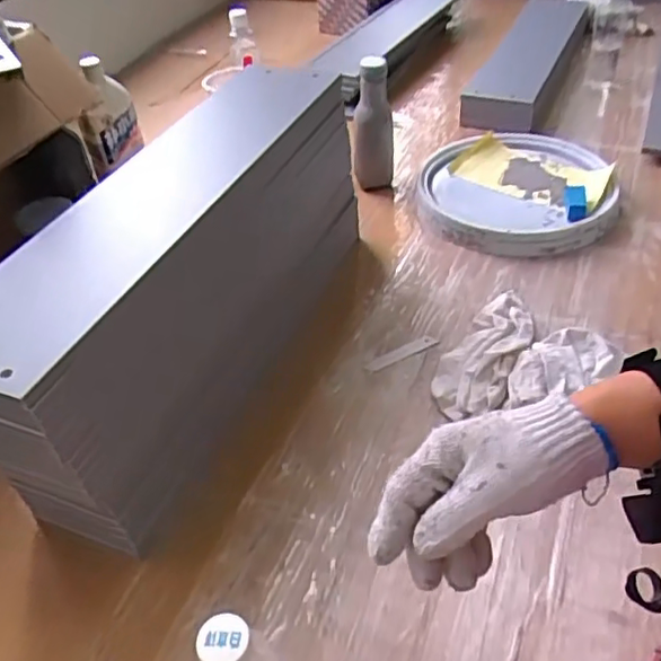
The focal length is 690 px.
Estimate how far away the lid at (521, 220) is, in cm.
109.4
